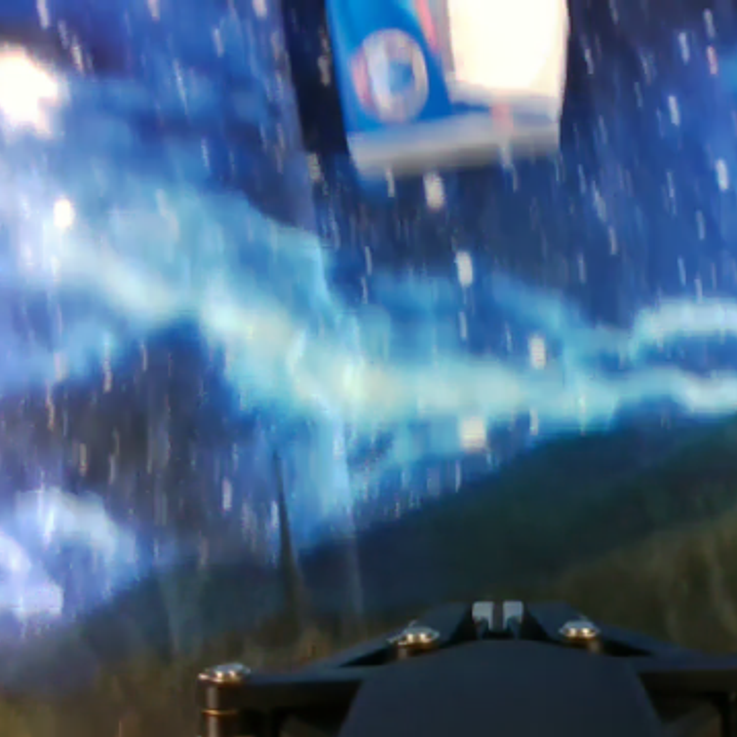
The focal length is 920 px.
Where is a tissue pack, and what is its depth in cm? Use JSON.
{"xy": [448, 64], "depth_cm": 39.4}
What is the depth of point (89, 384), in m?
0.441
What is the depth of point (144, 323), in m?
0.441
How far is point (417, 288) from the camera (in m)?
0.443
